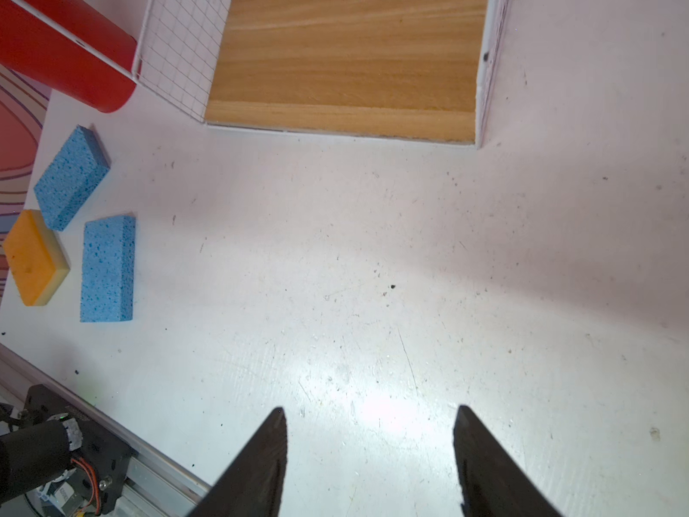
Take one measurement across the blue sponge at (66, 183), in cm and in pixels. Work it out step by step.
Physical size ≈ 12.7 cm
Opposite edges: (43, 217), (97, 141)
Apparent size = √((97 - 43)² + (217 - 141)²) = 93 px
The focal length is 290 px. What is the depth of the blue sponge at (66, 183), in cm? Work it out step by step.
Distance from the camera = focal length · physical size / apparent size = 290 · 12.7 / 93 = 39.6 cm
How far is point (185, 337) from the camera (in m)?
0.319
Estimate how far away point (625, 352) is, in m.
0.193
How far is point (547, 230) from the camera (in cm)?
21.4
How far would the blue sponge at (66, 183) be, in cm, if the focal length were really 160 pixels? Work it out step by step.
Distance from the camera = focal length · physical size / apparent size = 160 · 12.7 / 93 = 21.8 cm
